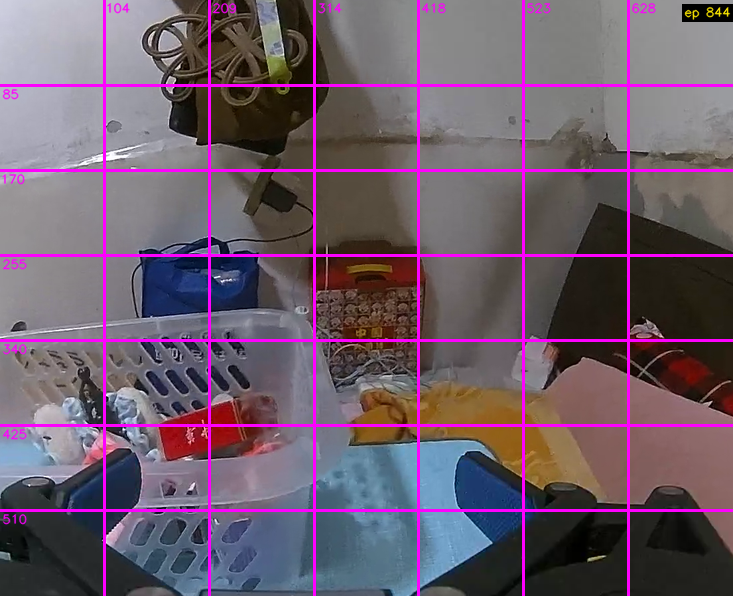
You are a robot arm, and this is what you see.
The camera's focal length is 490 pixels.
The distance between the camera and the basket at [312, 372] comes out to 27 cm.
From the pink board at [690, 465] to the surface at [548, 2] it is 106 cm.
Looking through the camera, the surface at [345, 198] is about 109 cm away.
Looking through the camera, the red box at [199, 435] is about 25 cm away.
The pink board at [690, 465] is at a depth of 59 cm.
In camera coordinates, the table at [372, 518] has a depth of 32 cm.
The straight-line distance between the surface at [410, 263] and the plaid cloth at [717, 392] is 72 cm.
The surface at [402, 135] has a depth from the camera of 107 cm.
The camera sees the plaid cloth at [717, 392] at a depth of 67 cm.
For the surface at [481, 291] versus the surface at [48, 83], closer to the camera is the surface at [48, 83].
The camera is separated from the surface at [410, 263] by 115 cm.
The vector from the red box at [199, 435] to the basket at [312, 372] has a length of 7 cm.
